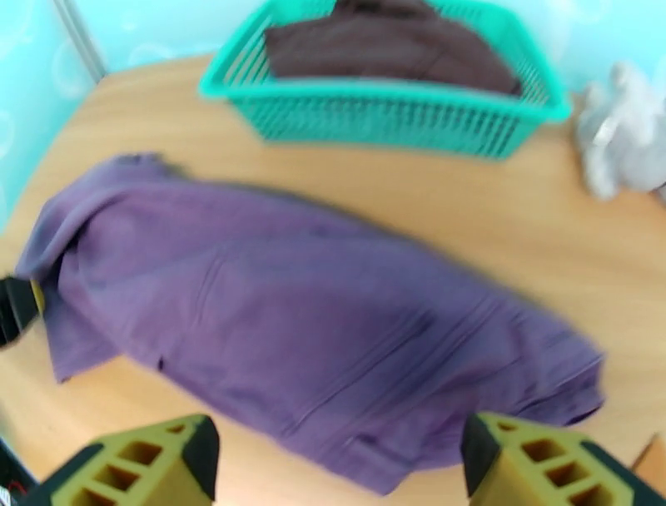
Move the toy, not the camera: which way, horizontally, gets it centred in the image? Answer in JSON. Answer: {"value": "left"}
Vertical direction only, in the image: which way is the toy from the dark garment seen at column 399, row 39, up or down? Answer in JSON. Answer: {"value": "down"}
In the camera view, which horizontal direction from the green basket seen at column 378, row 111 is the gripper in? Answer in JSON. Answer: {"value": "left"}
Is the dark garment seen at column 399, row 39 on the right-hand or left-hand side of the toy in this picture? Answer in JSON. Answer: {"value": "left"}
